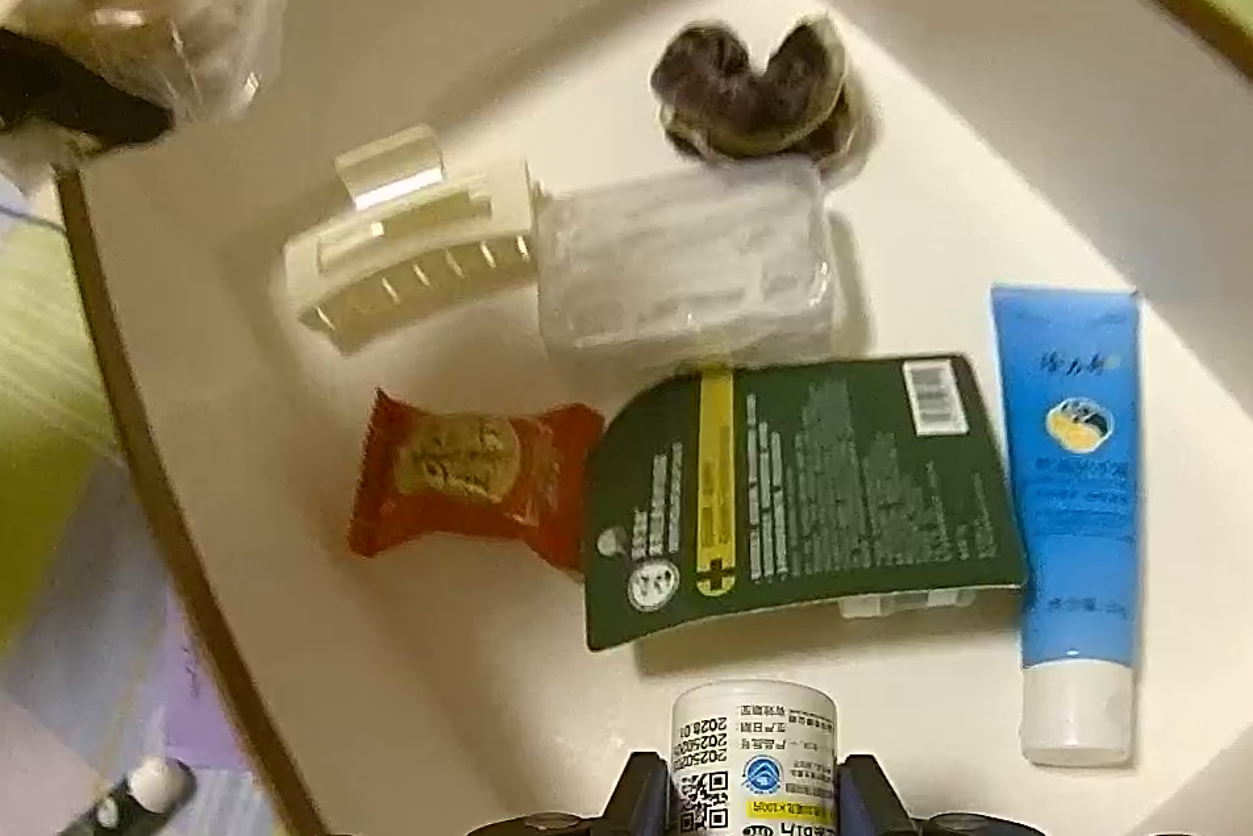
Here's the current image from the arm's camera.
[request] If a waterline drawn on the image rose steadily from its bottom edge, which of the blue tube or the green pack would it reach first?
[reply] the green pack
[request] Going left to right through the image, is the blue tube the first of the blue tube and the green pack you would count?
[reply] no
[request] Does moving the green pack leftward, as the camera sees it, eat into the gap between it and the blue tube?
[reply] no
